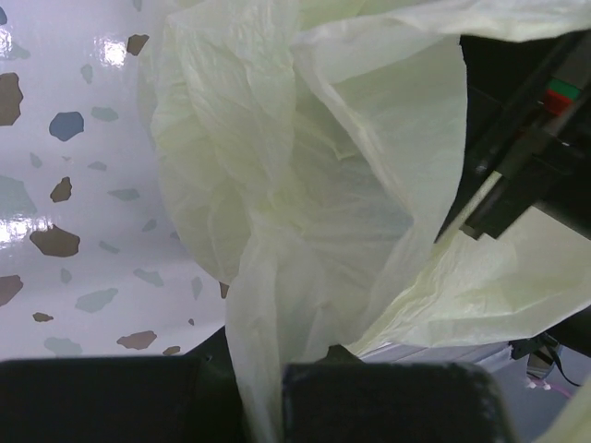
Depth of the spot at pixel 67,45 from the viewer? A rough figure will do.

around 16 cm

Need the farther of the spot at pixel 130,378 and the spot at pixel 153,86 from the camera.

the spot at pixel 153,86

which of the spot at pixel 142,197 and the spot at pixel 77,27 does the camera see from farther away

the spot at pixel 142,197

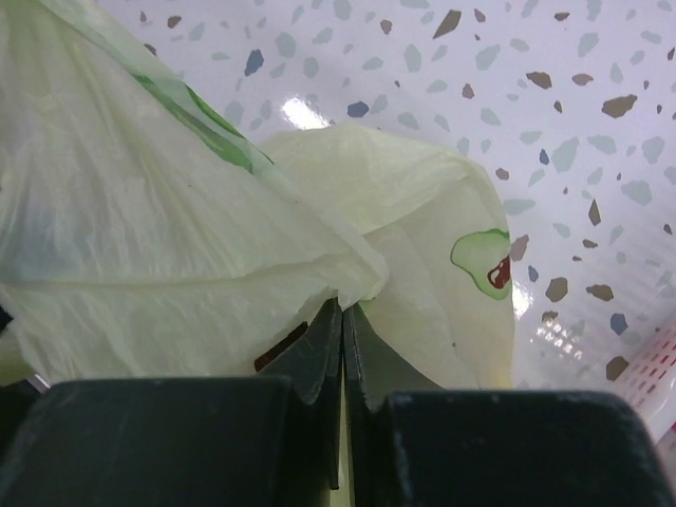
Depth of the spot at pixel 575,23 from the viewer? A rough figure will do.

around 30 cm

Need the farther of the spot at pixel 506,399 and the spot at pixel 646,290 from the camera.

the spot at pixel 646,290

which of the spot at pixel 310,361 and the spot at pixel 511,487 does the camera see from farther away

the spot at pixel 310,361

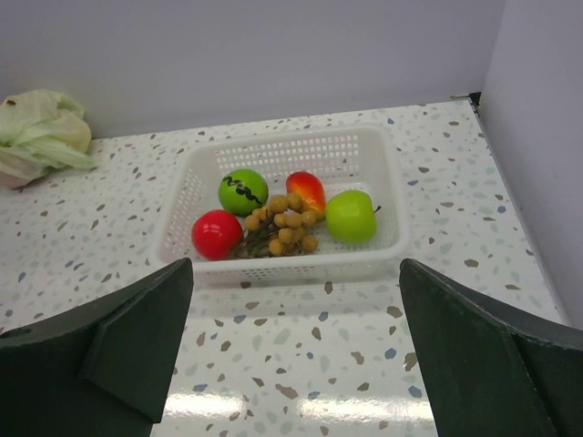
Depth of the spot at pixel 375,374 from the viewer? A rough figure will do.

around 44 cm

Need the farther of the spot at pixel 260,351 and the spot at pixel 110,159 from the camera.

the spot at pixel 110,159

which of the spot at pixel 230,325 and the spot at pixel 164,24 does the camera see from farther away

the spot at pixel 164,24

